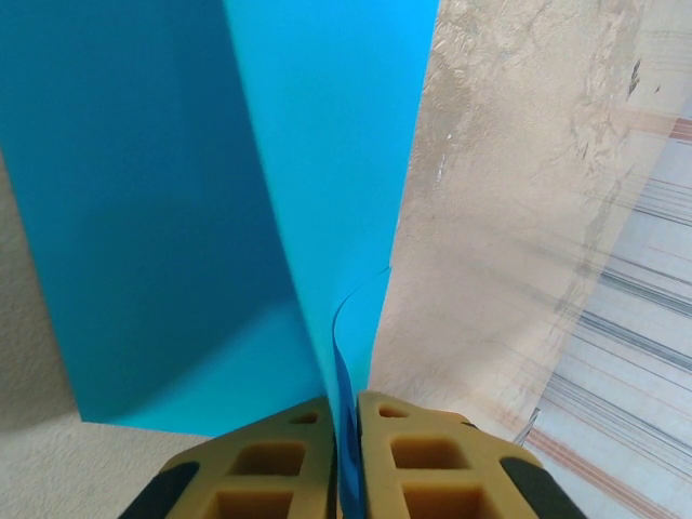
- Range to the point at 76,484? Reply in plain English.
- Looking through the camera, the point at 76,484 is about 89 millimetres away.
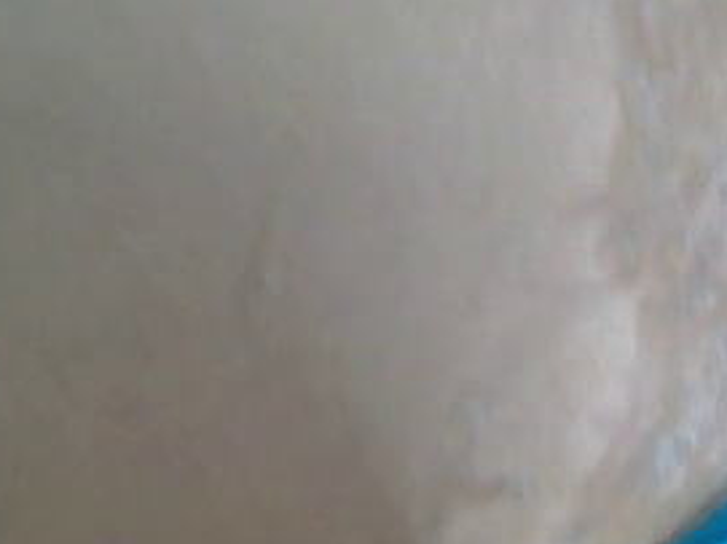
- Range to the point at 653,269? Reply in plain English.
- Looking through the camera, the point at 653,269 is about 101 millimetres away.
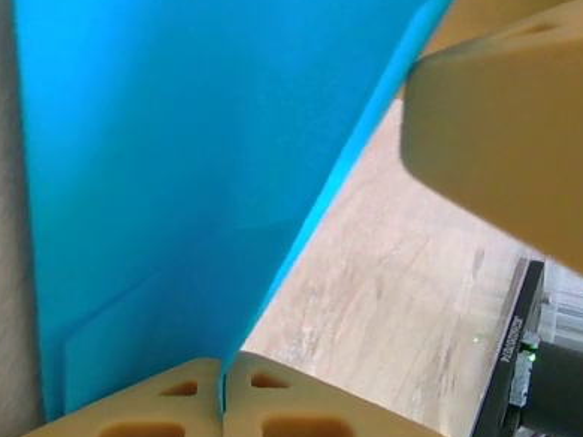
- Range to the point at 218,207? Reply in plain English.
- Looking through the camera, the point at 218,207 is about 86 millimetres away.
